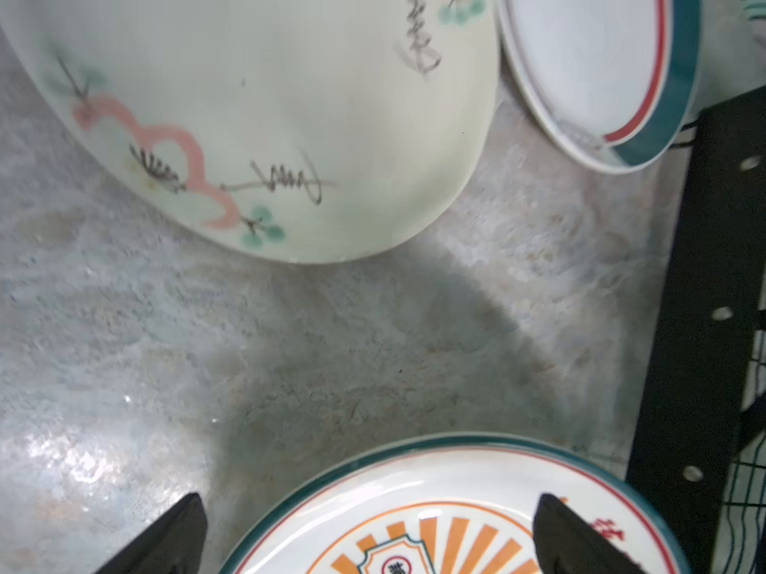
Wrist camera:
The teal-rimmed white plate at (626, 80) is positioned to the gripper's right.
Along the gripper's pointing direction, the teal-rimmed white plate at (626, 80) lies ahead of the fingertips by 8.8 in.
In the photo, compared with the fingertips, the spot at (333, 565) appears lower.
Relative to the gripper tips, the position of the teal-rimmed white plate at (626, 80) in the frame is higher.
